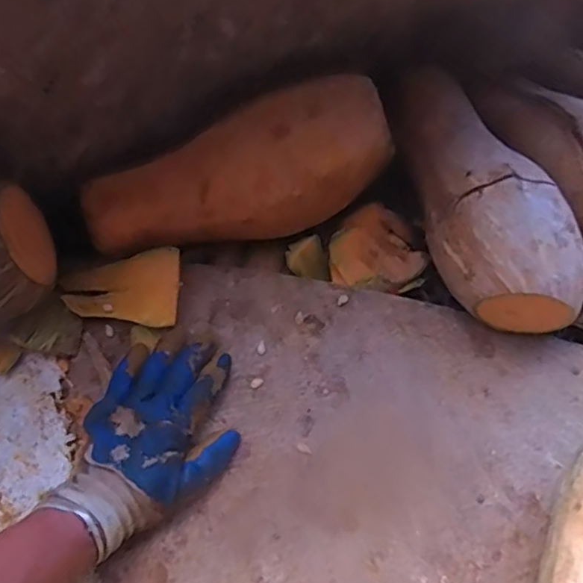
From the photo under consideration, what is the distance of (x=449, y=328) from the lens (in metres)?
0.517

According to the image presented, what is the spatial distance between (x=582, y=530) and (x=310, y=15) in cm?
44.9

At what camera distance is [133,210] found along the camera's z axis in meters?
0.512

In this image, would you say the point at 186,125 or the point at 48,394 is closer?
the point at 48,394

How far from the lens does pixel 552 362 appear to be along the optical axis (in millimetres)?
503

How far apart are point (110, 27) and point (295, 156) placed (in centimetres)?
18.0

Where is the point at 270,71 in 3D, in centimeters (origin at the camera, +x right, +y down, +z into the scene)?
(-2.0, -20.7, 54.0)

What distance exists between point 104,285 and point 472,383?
332mm

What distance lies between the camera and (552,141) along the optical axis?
0.531 m

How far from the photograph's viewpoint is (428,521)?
17.53 inches

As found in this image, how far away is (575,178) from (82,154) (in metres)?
0.435

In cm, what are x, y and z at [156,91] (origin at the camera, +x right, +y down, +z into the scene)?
(-11.9, -17.6, 50.0)

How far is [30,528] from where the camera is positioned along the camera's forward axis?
358mm

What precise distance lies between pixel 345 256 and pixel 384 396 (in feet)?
0.455

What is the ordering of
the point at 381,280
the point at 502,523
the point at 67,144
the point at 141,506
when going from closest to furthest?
the point at 141,506
the point at 502,523
the point at 67,144
the point at 381,280

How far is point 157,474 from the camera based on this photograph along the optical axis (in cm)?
41.5

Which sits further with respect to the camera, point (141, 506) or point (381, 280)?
point (381, 280)

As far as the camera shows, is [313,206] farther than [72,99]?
Yes

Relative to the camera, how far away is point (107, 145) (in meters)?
0.524

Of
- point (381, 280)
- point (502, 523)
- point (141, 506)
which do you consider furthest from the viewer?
point (381, 280)

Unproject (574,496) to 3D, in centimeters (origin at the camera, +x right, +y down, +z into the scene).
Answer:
(19.0, 13.8, 39.7)

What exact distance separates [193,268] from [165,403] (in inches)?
5.54

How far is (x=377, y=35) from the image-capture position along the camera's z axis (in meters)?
0.564
